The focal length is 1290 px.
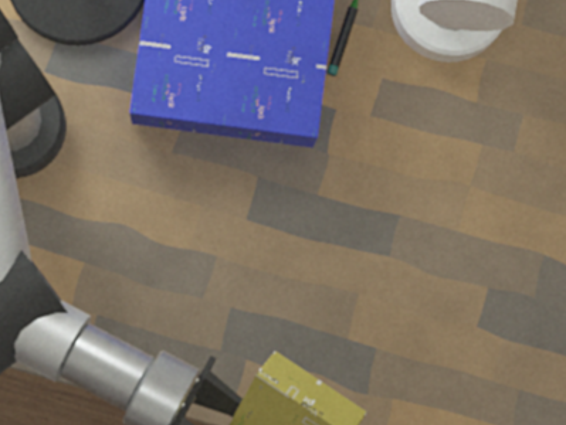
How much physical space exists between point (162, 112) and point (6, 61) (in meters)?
0.212

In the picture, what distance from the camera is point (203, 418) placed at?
4.321 feet

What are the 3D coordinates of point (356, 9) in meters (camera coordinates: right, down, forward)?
(0.078, -0.217, 1.382)

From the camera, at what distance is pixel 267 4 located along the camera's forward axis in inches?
52.38

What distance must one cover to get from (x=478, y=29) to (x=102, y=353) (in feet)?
1.634

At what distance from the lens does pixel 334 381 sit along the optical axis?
52.44 inches

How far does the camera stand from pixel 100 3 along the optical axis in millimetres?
1359

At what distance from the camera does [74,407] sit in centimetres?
212.5

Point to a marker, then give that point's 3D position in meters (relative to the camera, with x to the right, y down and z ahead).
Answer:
(343, 37), at (0.065, -0.186, 1.375)

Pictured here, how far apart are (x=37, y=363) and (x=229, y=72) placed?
0.377 meters

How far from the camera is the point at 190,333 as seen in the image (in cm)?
132.9

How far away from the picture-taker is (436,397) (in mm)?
1337

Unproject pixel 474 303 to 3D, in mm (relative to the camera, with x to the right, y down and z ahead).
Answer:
(199, 95, 1354)

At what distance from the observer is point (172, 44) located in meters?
1.317
